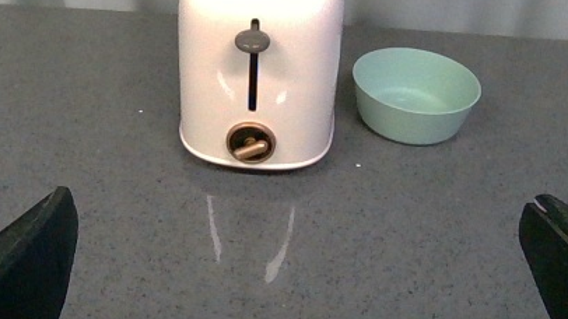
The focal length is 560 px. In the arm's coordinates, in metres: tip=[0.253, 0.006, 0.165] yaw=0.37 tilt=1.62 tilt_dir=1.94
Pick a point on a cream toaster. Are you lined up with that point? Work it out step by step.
Cream toaster: pixel (262, 32)
Spot straight below the gripper: below the image
Error right in the image ~ 0.006 m
Error up in the image ~ 0.280 m
Image right, in the arm's axes = (cos(yaw), sin(yaw)) = (cos(0.37), sin(0.37)) = (0.932, 0.362)
Image up, in the arm's axes = (-sin(yaw), cos(yaw)) = (-0.362, 0.932)
Move = error right * image right + error up * image up = 0.006 * (0.932, 0.362) + 0.280 * (-0.362, 0.932) = (-0.096, 0.263) m
Target = tip + move = (0.253, 0.006) + (-0.096, 0.263) = (0.157, 0.269) m
Distance to move = sqrt((-0.096)**2 + 0.263**2) = 0.280 m
Lined up (within 0.02 m)? 0.280 >= 0.02, so no
